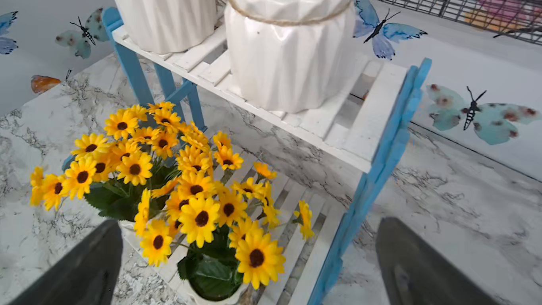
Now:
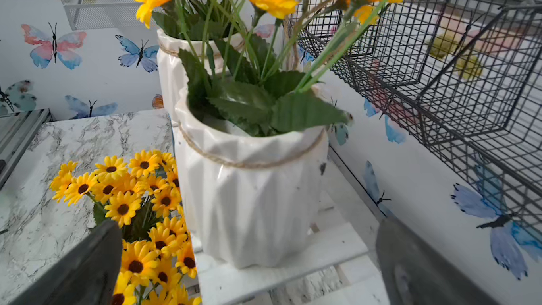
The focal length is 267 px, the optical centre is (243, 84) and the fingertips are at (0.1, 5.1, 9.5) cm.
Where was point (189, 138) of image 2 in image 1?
[249, 12]
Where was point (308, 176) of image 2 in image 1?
[348, 27]
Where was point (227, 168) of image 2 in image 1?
[288, 27]
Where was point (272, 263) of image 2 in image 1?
[318, 105]
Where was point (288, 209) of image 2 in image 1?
[334, 56]
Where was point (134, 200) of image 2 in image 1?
[140, 156]
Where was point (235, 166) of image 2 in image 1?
[295, 24]
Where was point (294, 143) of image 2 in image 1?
out of view
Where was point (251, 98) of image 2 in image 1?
out of view
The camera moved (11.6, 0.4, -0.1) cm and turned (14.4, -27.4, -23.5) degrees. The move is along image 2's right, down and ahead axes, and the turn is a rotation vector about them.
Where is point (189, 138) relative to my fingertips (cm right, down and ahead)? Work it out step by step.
Match in image 1: (249, 12)
Lens distortion: small
Corrected for the turn = (249, 12) rotated by (-14.4, 27.4, 23.5) degrees = (402, 112)
Parallax in x = 402 − 189 = 213 px
Pixels from centre = 402 − 243 = 159 px
Depth = (focal length × move right − pixels from centre × move ahead) ÷ parallax = (267 × 11.6 − 159 × (-0.1)) ÷ 213 = (3097.2 − (-15.9)) ÷ 213 = 3113.1 ÷ 213 = 14.6 cm
Right of the camera ≈ -2.9 cm
Down from the camera ≈ 2.7 cm
Offset = (right, down, depth) − fingertips = (-2.9, 2.7, 14.6) − (0.1, 5.1, 9.5) = (-3.0, -2.4, 5.1) cm
Between the fingers? no
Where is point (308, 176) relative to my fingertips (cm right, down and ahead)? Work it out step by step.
Match in image 1: (348, 27)
Lens distortion: small
Corrected for the turn = (348, 27) rotated by (-14.4, 27.4, 23.5) degrees = (552, 185)
Parallax in x = 552 − 308 = 244 px
Pixels from centre = 552 − 243 = 309 px
Depth = (focal length × move right − pixels from centre × move ahead) ÷ parallax = (267 × 11.6 − 309 × (-0.1)) ÷ 244 = (3097.2 − (-30.9)) ÷ 244 = 3128.1 ÷ 244 = 12.8 cm
Right of the camera ≈ 3.1 cm
Down from the camera ≈ 4.1 cm
Offset = (right, down, depth) − fingertips = (3.1, 4.1, 12.8) − (0.1, 5.1, 9.5) = (3.0, -1.0, 3.3) cm
Between the fingers? no
